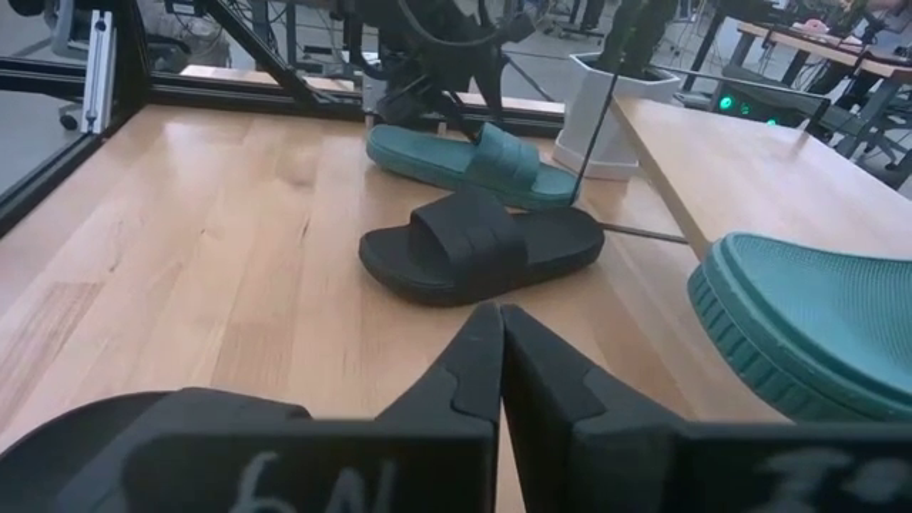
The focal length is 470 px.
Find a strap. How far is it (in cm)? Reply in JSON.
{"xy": [505, 164], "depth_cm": 52.4}
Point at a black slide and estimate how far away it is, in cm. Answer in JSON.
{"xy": [470, 251], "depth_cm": 37.5}
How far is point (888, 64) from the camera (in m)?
2.659
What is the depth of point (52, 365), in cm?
28.6
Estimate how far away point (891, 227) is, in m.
0.297
